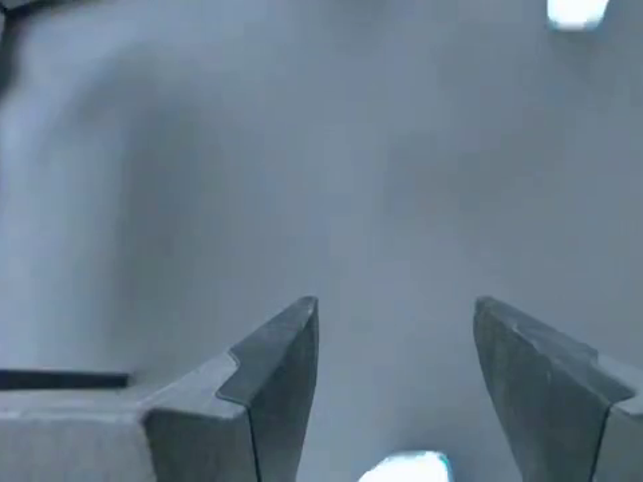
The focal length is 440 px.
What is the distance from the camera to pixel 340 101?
32.4cm

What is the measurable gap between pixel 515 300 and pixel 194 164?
0.845ft

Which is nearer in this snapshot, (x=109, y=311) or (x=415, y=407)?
(x=415, y=407)

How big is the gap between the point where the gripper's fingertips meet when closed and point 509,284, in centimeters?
16.2

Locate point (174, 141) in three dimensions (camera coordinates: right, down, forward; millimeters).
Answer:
(-120, -82, 369)

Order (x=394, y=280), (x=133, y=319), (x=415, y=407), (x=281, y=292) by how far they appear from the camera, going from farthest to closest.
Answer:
1. (x=133, y=319)
2. (x=281, y=292)
3. (x=394, y=280)
4. (x=415, y=407)

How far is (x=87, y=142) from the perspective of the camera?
0.405 m

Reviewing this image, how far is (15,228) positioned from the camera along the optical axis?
0.402 m

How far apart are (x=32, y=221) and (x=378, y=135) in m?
0.312

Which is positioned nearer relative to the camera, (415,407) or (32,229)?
(415,407)

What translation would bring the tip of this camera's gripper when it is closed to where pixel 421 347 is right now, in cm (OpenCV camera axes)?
(4.0, 4.2, 14.1)

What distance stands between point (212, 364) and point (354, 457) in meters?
0.202

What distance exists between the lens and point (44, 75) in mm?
459

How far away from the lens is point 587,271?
0.230 meters

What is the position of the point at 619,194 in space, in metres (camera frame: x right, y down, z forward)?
(0.172, -0.027, 0.236)

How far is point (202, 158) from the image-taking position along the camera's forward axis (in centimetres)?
35.3

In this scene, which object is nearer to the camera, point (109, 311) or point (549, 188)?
point (549, 188)

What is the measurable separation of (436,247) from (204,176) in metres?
0.189

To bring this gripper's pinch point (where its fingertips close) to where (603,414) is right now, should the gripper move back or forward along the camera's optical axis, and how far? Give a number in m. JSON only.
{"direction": "back", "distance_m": 0.054}

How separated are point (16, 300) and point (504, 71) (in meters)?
0.418

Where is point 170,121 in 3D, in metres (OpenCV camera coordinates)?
(-0.127, -0.101, 0.378)

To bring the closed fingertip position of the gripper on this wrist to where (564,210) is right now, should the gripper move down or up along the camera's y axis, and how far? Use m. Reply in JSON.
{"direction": "up", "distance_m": 0.038}

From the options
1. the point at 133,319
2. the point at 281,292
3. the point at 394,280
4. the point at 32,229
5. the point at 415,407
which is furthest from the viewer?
the point at 32,229

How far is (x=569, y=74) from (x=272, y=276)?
236 millimetres

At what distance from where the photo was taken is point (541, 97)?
0.887 feet

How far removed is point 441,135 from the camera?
28.7 centimetres

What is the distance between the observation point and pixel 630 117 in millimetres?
247
